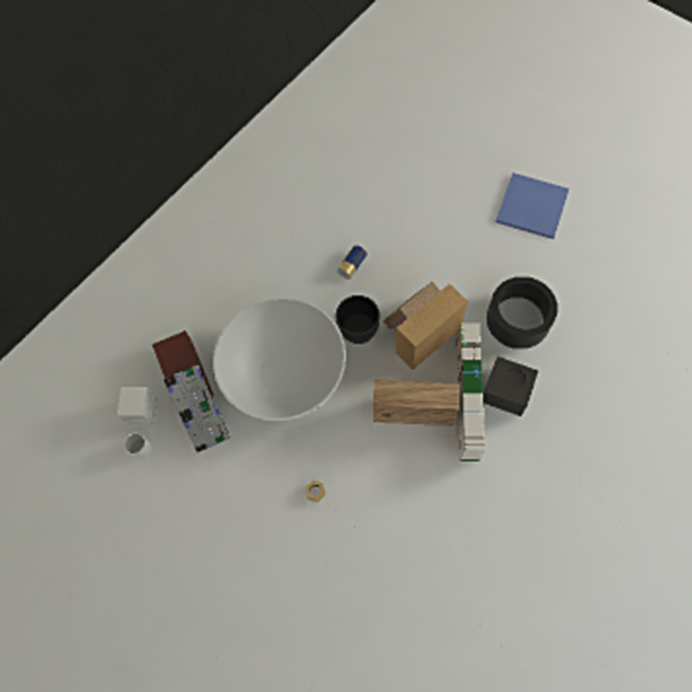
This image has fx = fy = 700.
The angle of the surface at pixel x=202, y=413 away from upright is 64°.
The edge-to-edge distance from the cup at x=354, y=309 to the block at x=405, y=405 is 8.3 cm.
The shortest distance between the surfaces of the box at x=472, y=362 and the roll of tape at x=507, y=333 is 2.7 cm.
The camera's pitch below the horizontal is 67°.
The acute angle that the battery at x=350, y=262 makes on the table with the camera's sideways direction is 58°.
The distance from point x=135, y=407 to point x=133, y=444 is 6.4 cm.
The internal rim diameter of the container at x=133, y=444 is 2.8 cm.
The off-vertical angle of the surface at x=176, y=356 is 90°.
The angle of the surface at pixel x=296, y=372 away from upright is 90°.
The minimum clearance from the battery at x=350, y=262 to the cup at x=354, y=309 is 5.1 cm.
